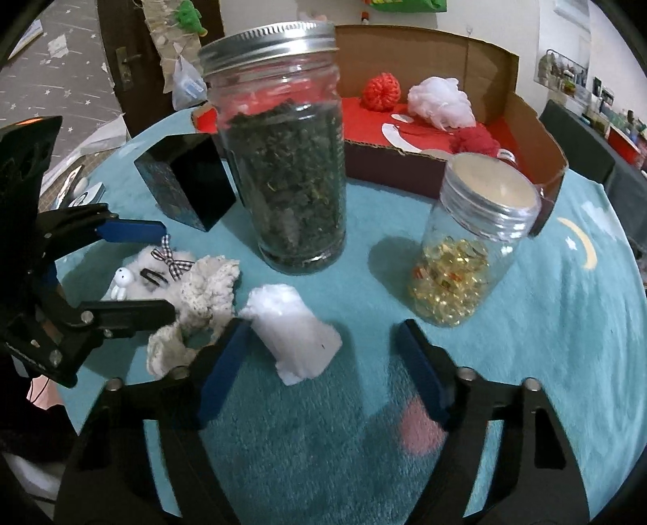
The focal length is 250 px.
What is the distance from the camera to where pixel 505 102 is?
242mm

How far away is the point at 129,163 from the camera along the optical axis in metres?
0.329

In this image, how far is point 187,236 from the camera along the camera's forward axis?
0.593 ft

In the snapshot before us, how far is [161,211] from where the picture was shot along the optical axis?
0.208 m

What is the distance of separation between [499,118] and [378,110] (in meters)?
0.198

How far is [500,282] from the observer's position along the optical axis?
5.07 inches

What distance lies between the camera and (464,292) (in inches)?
3.78

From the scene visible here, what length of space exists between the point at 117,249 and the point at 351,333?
0.735 ft

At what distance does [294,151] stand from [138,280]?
12.5 cm

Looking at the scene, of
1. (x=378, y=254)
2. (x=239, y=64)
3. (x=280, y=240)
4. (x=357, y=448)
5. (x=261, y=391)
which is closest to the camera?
(x=239, y=64)

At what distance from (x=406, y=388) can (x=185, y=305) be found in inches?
4.63

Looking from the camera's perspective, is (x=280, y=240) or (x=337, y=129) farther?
(x=280, y=240)

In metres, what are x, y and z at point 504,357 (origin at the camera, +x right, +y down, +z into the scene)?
(0.099, 0.054, 0.100)

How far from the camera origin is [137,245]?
18.1 cm

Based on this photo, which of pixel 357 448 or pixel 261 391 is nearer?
pixel 357 448

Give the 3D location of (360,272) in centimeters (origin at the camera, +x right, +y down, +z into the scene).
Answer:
(2.3, 0.9, 14.6)

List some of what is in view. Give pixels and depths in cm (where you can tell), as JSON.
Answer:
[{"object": "red box", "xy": [526, 121]}, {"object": "white puff", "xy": [293, 333], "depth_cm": 10.7}]

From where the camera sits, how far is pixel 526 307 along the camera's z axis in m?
0.115
